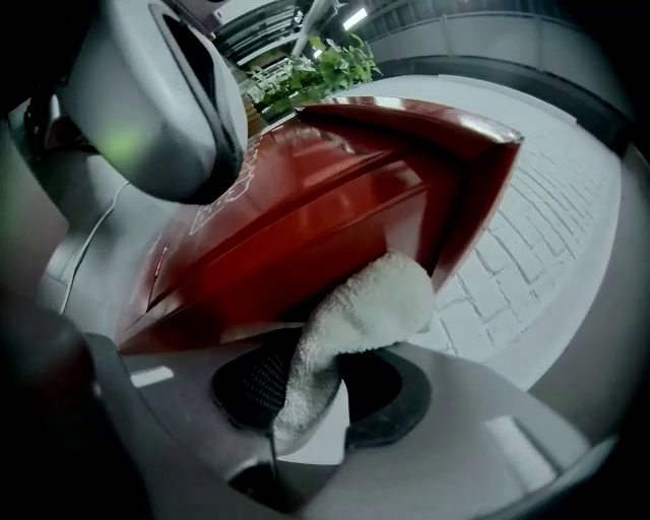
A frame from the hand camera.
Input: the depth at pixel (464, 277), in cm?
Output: ~20.1 centimetres
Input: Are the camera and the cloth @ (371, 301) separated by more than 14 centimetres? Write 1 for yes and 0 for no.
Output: 0
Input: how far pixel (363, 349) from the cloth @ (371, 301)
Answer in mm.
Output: ~30 millimetres
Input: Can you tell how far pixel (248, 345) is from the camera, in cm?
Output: ~7.0 centimetres
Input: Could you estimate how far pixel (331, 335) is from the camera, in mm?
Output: ~72 millimetres
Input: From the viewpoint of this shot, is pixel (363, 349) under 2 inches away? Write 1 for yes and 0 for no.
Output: 0
